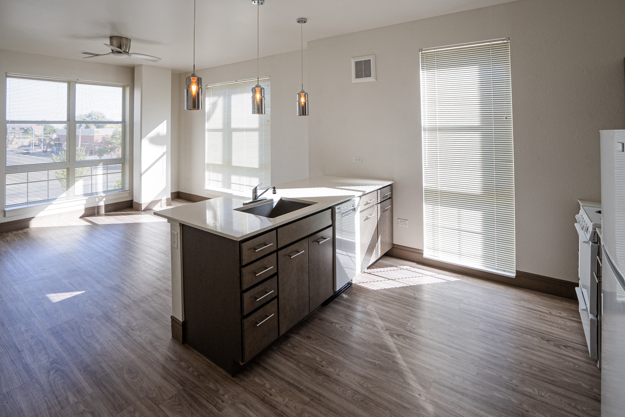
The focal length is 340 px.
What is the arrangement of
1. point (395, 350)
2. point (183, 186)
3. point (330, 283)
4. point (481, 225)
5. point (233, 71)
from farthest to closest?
point (183, 186)
point (233, 71)
point (481, 225)
point (330, 283)
point (395, 350)

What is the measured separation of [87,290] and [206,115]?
430 cm

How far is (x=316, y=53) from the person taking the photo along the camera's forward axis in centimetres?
444

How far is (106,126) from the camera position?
633cm

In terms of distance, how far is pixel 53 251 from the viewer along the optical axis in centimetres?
438

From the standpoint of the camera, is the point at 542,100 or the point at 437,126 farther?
the point at 437,126

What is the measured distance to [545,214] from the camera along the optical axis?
10.4 ft

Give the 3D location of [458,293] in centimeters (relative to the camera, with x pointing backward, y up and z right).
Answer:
(-323, -80, 137)

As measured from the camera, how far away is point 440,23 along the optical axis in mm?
3541

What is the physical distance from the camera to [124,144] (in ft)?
21.7

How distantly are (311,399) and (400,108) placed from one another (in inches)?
122

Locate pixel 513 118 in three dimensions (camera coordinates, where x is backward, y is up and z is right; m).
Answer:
(-3.22, 0.84, 1.88)

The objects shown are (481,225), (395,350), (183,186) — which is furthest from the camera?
(183,186)

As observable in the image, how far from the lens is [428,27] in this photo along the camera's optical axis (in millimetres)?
3615

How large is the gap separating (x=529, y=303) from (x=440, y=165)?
156 centimetres

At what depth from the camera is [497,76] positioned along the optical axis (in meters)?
3.30

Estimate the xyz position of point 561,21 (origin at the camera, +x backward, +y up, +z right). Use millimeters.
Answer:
(-2924, 1589, 2111)

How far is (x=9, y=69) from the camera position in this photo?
5051 millimetres

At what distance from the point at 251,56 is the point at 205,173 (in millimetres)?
2483

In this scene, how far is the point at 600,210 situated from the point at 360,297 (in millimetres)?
1943

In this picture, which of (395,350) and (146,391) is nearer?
(146,391)

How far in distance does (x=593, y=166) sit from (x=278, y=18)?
3.28 metres

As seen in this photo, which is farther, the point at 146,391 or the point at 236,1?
the point at 236,1
